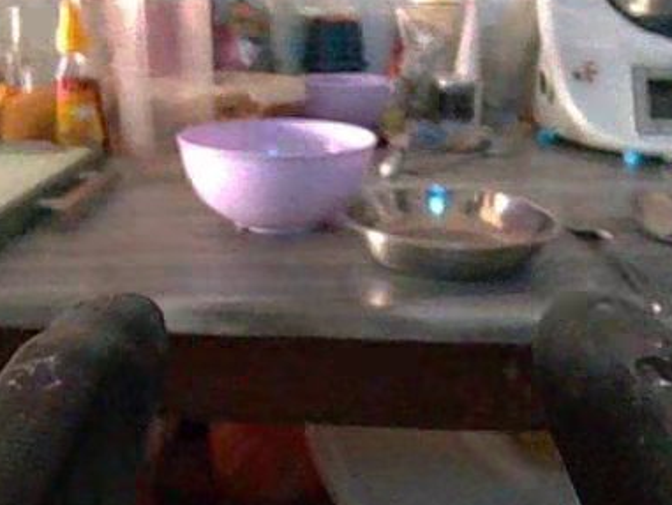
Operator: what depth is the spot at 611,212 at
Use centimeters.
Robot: About 57.0 centimeters
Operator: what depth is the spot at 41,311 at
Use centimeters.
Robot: About 39.6 centimeters
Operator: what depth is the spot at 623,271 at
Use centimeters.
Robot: About 45.3 centimeters
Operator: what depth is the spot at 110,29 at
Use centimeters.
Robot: About 70.9 centimeters
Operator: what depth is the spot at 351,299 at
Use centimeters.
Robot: About 41.0 centimeters
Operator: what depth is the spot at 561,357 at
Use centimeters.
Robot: About 9.3 centimeters
